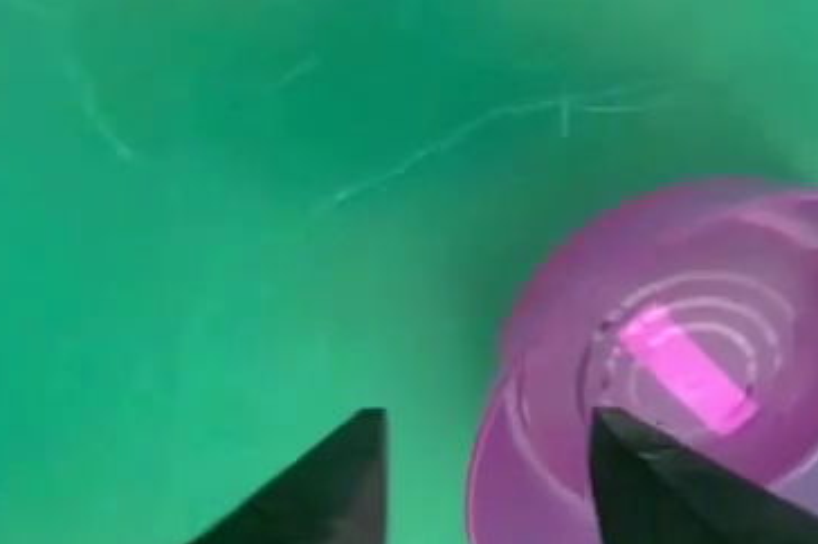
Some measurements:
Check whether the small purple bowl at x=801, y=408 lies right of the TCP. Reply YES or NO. YES
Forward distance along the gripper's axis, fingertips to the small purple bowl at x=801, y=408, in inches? 2.5 in
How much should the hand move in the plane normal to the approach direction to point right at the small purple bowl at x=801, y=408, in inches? right 3.1 in, then down 1.0 in
